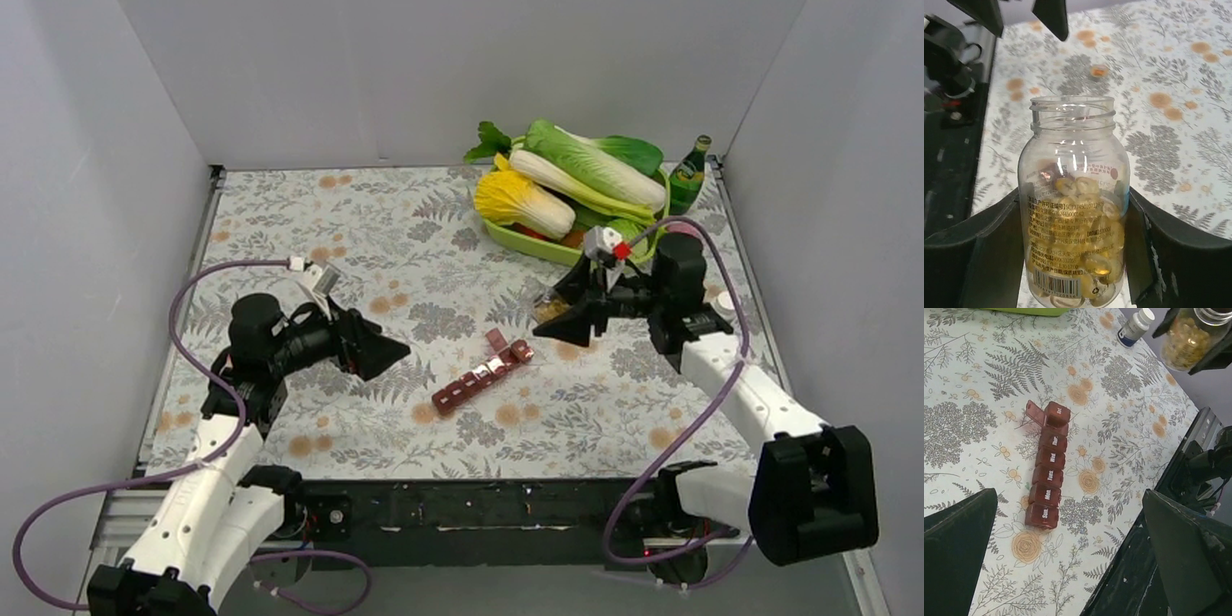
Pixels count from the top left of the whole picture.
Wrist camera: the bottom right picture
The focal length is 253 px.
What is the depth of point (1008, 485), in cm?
33.7
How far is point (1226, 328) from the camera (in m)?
0.240
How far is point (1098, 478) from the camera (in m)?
0.426
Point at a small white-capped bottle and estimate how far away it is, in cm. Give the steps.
Pixel: (1136, 326)
Endpoints: (1128, 320), (1144, 334)
Size in pixels = sqrt((1144 - 1128)^2 + (334 - 320)^2) = 21 px
Physical size: about 5.0 cm
Distance from the camera = focal length * physical size / size in pixels = 253 * 5.0 / 21 = 60.2 cm
